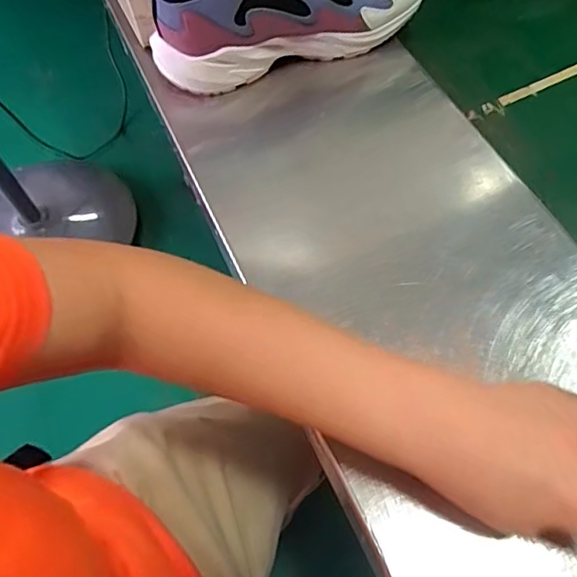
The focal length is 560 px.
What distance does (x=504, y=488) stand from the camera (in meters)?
0.271

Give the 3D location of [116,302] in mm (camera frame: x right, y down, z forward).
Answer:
(-85, 5, 301)

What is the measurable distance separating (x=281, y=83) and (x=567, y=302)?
12.85 inches

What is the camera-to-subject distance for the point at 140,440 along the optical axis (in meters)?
0.534

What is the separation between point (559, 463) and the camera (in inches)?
10.47

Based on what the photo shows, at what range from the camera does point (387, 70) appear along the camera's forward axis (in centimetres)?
53.7

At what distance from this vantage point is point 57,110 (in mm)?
1576

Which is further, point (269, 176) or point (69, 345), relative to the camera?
point (269, 176)

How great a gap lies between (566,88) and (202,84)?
0.356 metres

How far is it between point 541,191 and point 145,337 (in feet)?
1.143

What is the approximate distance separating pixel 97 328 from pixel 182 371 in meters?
0.049

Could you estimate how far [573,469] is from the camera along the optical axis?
0.264 m

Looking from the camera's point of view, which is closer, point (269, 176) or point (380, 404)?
point (380, 404)

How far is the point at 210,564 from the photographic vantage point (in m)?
0.483

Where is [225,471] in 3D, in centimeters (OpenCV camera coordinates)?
(-5.4, 16.7, 55.6)

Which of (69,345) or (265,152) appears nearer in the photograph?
(69,345)

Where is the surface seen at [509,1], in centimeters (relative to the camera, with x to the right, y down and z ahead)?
(26.1, -33.9, 60.6)

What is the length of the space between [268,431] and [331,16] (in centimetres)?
39.3

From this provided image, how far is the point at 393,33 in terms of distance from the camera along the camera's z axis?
0.509 m

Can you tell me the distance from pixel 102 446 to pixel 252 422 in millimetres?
136

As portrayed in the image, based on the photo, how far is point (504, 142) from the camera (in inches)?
19.13
